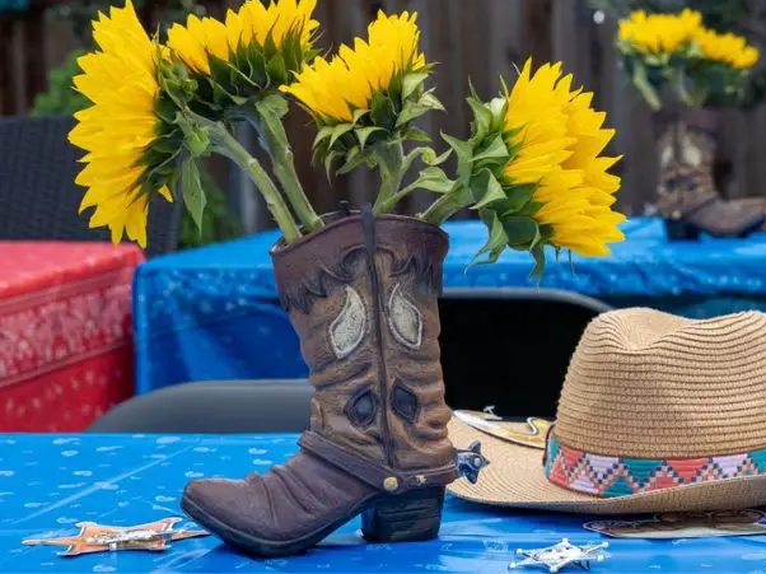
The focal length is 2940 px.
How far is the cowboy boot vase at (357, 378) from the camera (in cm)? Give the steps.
Endpoints: (329, 215), (327, 537)
Physical span ≈ 20.6 cm
Span in the image = √((329 − 327)² + (537 − 215)²) = 322 px
Distance from the camera = focal length × physical span / span in the image = 2940 × 20.6 / 322 = 188.1 cm
